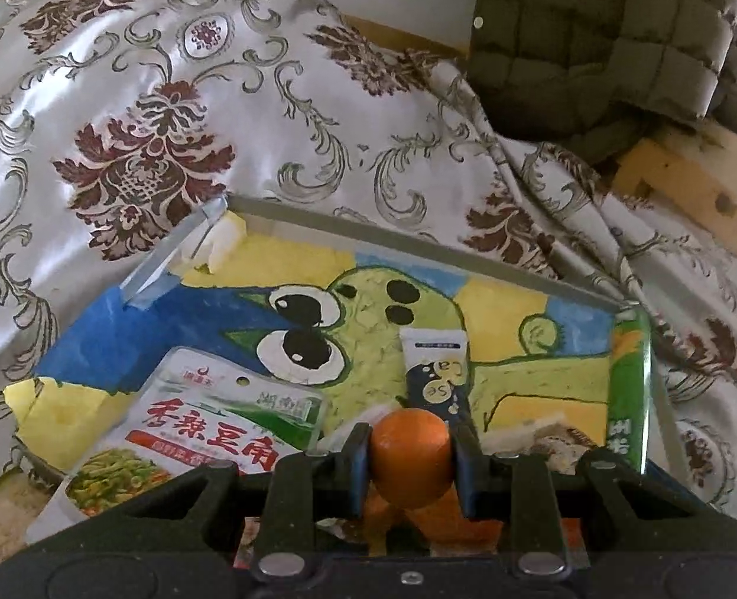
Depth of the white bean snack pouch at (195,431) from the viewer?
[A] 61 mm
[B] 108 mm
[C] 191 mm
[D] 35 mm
C
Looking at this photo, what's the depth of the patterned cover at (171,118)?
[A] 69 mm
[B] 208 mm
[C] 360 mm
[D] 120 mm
C
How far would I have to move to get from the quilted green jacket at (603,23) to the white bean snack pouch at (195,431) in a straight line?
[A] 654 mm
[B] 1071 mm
A
